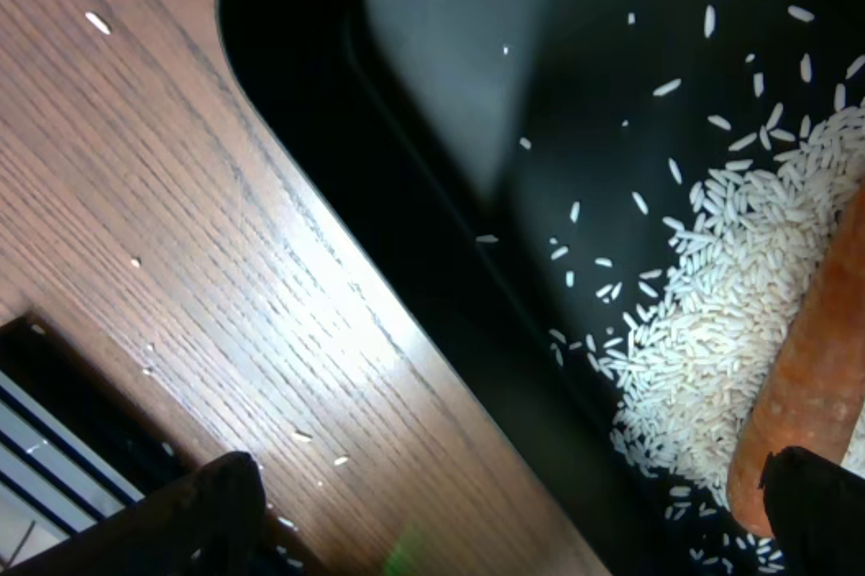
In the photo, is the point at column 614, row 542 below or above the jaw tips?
Below
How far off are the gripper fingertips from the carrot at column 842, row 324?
10 cm
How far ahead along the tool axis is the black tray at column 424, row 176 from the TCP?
8 cm
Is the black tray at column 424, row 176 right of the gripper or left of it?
Left
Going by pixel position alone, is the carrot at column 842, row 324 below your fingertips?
No
